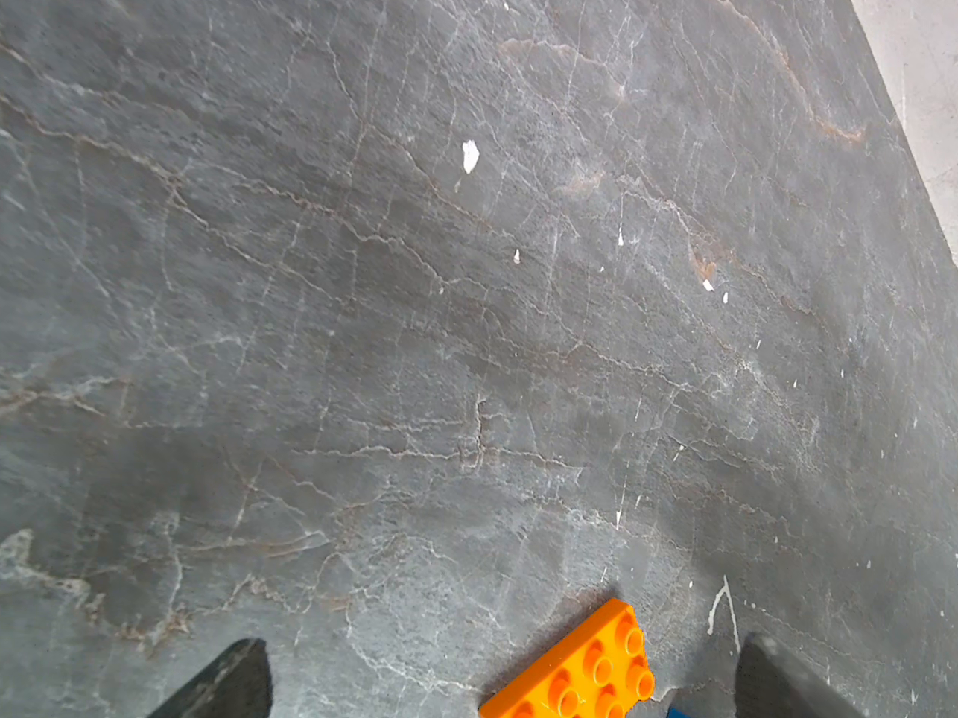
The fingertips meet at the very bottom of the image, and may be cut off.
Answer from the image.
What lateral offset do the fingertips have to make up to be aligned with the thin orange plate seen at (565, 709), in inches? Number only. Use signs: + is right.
+0.8
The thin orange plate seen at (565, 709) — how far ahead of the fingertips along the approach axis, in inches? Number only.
1.4
